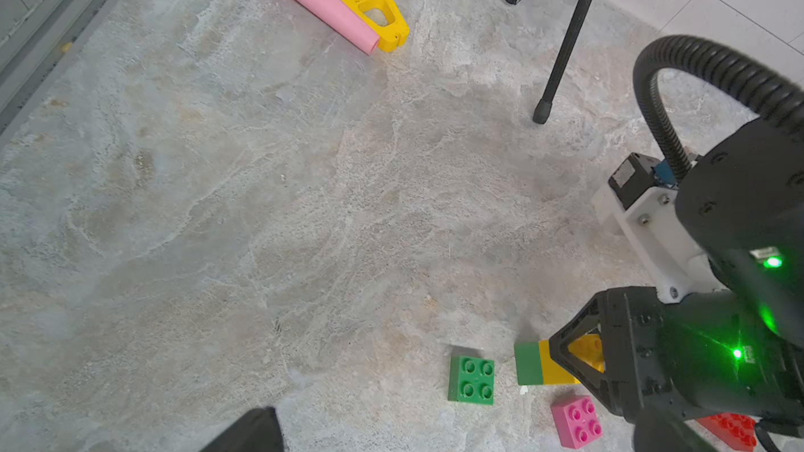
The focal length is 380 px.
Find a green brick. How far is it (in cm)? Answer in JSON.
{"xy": [472, 370], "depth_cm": 30.3}
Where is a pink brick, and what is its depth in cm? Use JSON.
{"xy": [574, 416], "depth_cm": 32.8}
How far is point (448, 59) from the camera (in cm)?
43.2
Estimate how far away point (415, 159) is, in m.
0.369
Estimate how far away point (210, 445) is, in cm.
8.0
